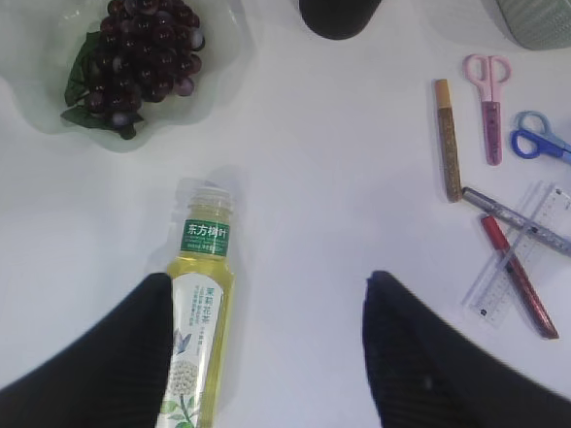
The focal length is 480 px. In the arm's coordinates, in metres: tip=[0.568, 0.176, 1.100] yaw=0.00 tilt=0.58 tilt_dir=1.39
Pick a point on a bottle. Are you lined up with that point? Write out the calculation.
Bottle: at (199, 312)
Spot straight below the gripper: (225, 284)
Gap right in the image ~ -0.020 m
Gap up in the image ~ -0.021 m
Image right, in the arm's axes = (cos(yaw), sin(yaw)) = (cos(0.00), sin(0.00)) = (1.000, 0.000)
Image up, in the arm's axes = (-sin(yaw), cos(yaw)) = (0.000, 1.000)
Move = gap right * image right + gap up * image up = -0.020 * (1.000, 0.000) + (-0.021) * (0.000, 1.000) = (-0.020, -0.021) m
New position = tip + move = (0.568, 0.176) + (-0.020, -0.021) = (0.548, 0.155) m
Length of the move = sqrt((-0.020)**2 + (-0.021)**2) = 0.029 m
Lined up (within 0.02 m)? 0.029 >= 0.02, so no
